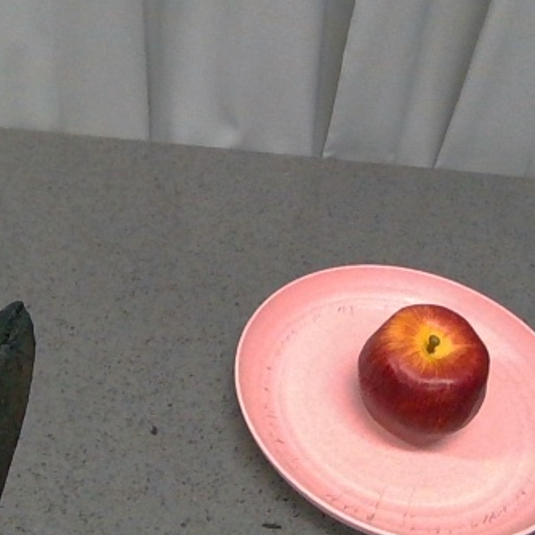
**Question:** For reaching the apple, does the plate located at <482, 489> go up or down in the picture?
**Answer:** Up

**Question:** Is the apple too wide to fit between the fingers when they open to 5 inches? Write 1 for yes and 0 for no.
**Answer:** 0

